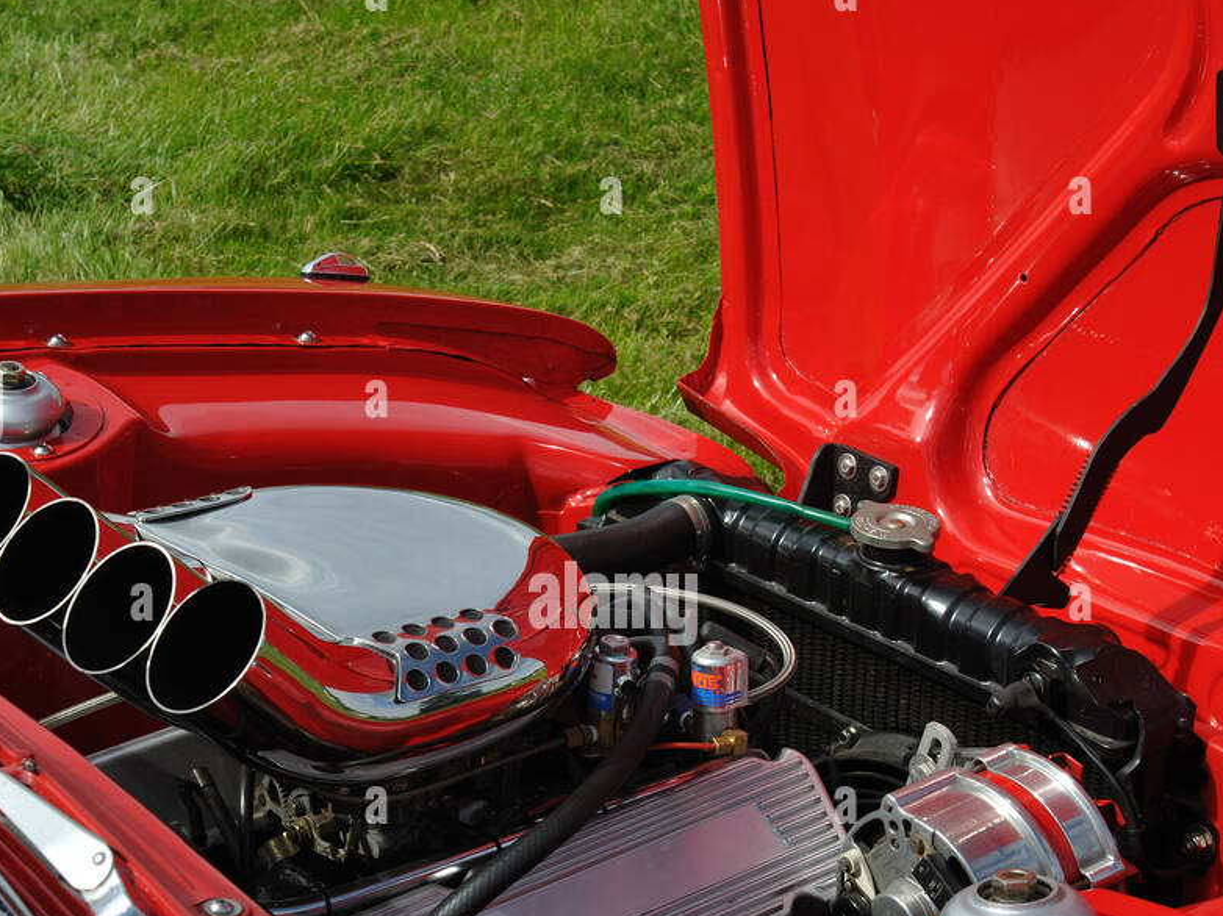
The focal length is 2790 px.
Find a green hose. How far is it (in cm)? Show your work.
Pixel: (717, 493)
Edges: (601, 493), (851, 522)
Size in the image = sqrt((851 - 601)^2 + (522 - 493)^2) = 252 px
Real size: about 22.0 cm
Depth = focal length * real size / size in the image = 2790 * 22.0 / 252 = 243.6 cm
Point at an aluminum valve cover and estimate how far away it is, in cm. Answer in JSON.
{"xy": [631, 908], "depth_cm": 207.5}
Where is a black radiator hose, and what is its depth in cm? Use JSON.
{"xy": [534, 838], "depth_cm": 195.9}
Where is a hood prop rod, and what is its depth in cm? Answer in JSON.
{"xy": [1181, 368], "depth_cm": 210.2}
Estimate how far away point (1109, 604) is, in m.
2.23
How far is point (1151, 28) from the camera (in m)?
2.10
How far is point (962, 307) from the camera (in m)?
2.33
